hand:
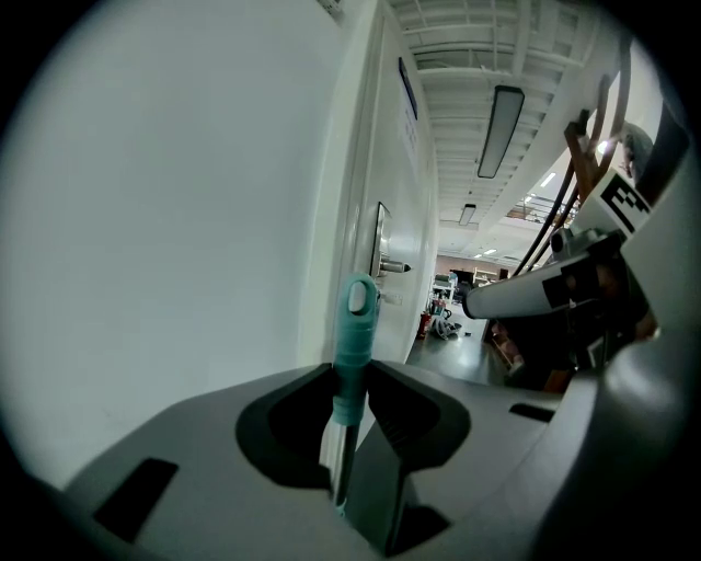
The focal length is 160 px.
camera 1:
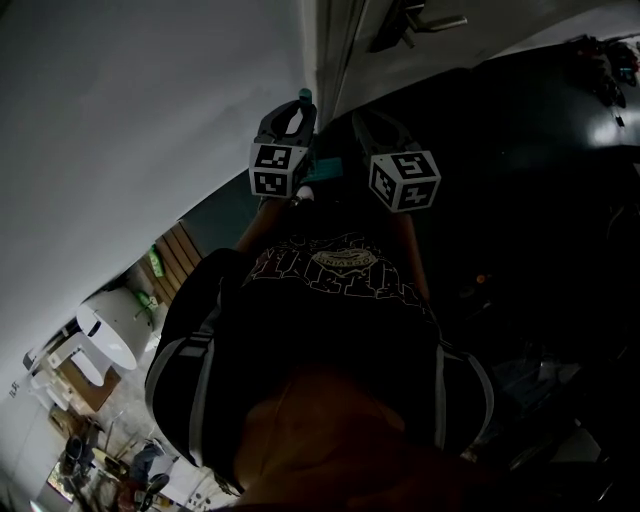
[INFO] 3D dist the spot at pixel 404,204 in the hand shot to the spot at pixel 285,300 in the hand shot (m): 0.501
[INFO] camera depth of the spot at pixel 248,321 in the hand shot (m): 0.125
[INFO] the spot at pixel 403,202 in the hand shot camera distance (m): 0.483
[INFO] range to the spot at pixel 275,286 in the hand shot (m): 0.146
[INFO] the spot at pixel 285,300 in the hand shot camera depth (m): 0.159
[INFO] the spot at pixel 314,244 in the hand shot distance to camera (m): 0.177
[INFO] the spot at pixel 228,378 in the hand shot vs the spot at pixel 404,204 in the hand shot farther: spot at pixel 404,204 in the hand shot
